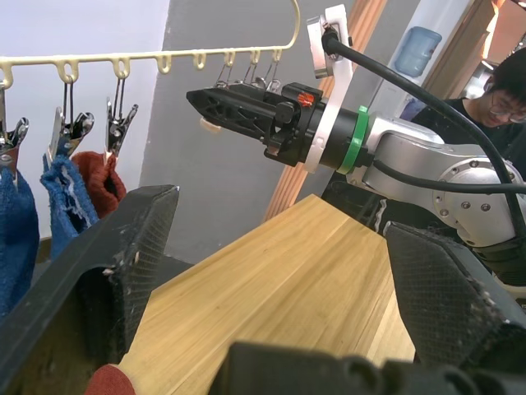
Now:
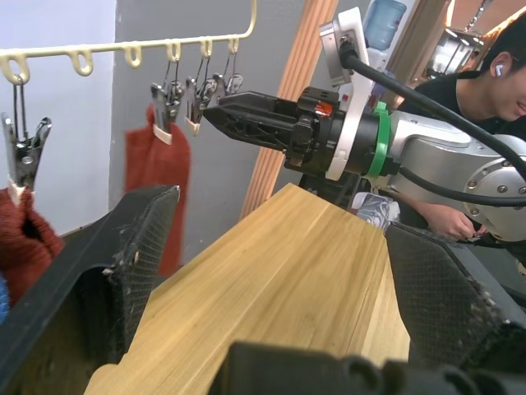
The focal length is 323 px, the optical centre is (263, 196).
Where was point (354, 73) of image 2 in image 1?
moved
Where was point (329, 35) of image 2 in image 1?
moved
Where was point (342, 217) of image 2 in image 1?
[360, 231]
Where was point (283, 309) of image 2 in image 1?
[298, 305]
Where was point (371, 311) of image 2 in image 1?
[381, 318]
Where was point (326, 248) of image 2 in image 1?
[342, 256]
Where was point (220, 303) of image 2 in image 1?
[240, 293]
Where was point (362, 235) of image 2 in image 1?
[378, 249]
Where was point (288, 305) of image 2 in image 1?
[302, 303]
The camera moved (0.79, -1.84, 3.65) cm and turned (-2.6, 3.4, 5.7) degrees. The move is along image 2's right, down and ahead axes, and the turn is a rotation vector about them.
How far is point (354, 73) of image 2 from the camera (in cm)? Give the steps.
Match in image 1: it moved, so can't triangulate
Estimated depth ≈ 21.6 cm
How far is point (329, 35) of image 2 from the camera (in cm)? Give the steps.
Match in image 1: it moved, so can't triangulate
Estimated depth ≈ 20.3 cm
